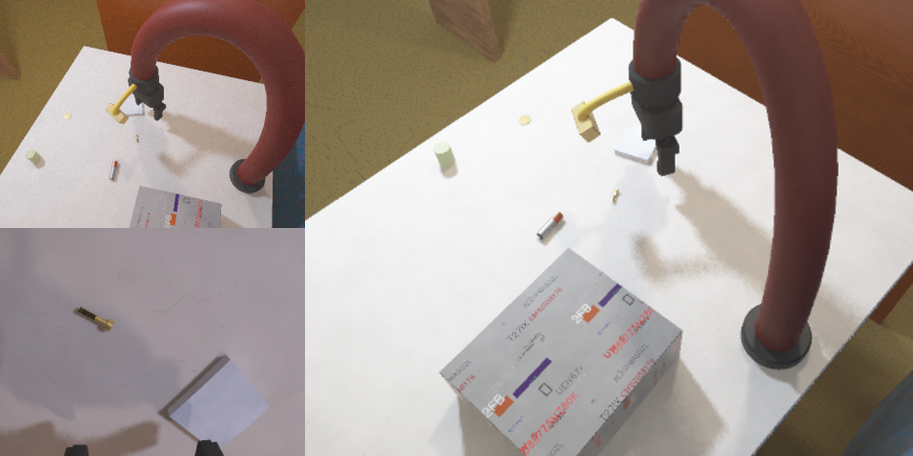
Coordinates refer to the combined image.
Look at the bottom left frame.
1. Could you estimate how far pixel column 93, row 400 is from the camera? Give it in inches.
Its depth is about 6.1 in.
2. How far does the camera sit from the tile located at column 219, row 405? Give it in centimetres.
It's 15.4 cm away.
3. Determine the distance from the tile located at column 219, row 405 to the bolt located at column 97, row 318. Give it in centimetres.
Estimated: 10.5 cm.
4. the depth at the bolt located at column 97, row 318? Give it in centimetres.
Depth: 13.4 cm.
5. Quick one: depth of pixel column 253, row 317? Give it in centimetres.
14.8 cm or so.
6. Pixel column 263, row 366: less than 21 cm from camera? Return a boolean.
true
